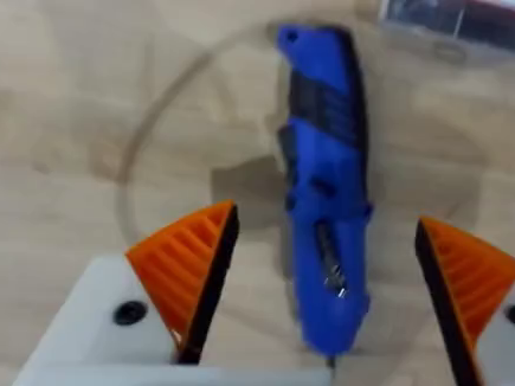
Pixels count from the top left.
### How about the blue cylindrical electric screwdriver, does it exceed 10 centimetres across?
nope

### length the blue cylindrical electric screwdriver please
20.1 centimetres end to end.

### What's the depth to the blue cylindrical electric screwdriver?
The camera is 25.2 centimetres from the blue cylindrical electric screwdriver.

